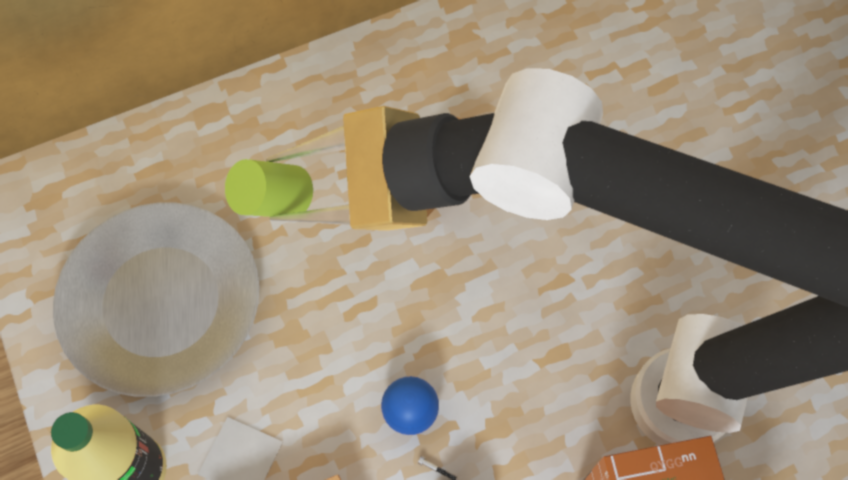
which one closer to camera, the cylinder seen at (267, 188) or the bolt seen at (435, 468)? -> Looks like the cylinder.
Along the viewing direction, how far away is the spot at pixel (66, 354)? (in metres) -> 1.002 metres.
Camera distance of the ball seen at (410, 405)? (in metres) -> 0.944 metres or so.
